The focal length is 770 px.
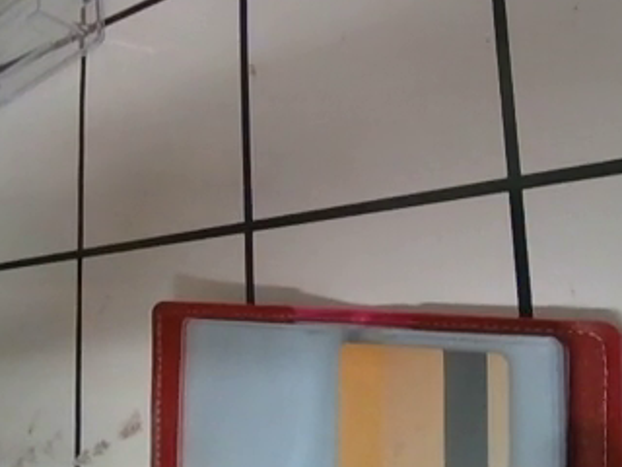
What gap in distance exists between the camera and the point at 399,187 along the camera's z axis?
9.06 inches

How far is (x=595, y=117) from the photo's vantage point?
0.635 feet

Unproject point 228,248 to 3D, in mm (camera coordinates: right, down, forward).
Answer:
(-29, 5, 274)

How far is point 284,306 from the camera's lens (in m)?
0.247

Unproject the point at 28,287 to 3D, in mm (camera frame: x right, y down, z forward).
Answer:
(-129, 24, 354)

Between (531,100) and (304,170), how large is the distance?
8.1 centimetres

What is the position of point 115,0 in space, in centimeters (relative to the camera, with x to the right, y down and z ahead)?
(-8.5, -10.1, 33.0)

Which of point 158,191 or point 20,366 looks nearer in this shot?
point 158,191

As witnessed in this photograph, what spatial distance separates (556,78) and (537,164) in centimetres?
2.3

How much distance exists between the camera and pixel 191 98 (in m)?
0.293

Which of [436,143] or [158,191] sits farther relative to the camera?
[158,191]

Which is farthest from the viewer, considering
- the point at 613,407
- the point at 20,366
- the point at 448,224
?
the point at 20,366

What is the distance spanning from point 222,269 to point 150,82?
0.289ft

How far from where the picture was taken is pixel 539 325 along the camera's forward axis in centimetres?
19.6

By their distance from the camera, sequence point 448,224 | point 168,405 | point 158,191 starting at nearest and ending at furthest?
point 448,224 < point 168,405 < point 158,191

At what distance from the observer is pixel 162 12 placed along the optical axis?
1.014 ft

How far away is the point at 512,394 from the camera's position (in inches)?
7.59

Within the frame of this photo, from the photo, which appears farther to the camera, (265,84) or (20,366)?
(20,366)

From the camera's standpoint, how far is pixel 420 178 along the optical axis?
0.225 meters

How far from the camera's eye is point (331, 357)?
229mm

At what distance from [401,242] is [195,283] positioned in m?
0.090

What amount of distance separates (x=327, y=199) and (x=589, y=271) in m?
0.088

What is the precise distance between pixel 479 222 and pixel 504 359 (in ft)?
0.128
